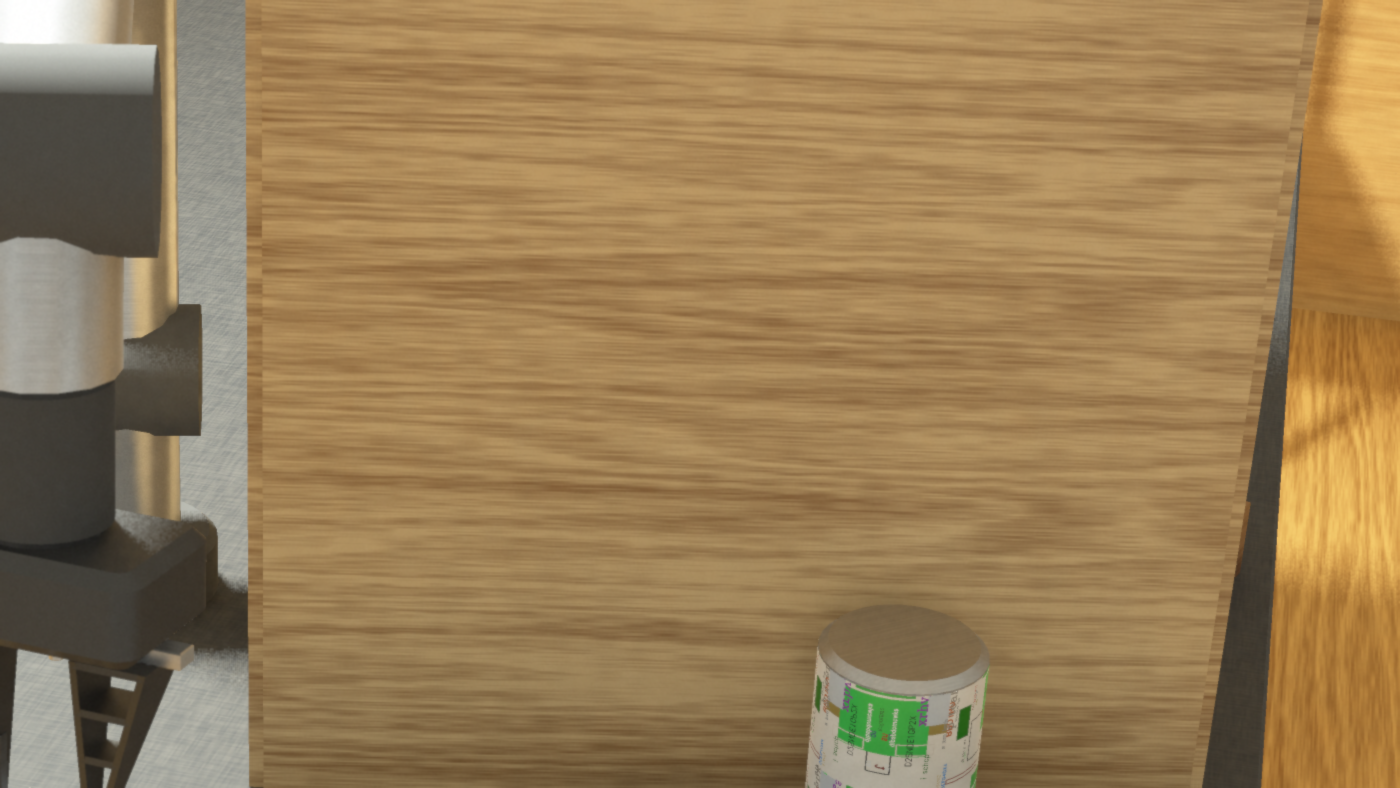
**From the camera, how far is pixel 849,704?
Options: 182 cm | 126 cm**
126 cm

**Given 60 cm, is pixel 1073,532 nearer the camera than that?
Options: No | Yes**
No

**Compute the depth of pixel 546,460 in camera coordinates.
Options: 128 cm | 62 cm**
128 cm

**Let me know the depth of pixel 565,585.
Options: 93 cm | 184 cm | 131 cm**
131 cm

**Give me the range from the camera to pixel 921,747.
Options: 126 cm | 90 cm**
126 cm

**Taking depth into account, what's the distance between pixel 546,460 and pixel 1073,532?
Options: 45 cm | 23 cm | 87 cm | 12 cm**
23 cm

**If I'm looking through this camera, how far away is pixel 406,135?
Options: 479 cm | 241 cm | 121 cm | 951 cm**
121 cm

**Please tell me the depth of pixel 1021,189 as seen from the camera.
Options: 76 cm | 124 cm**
124 cm

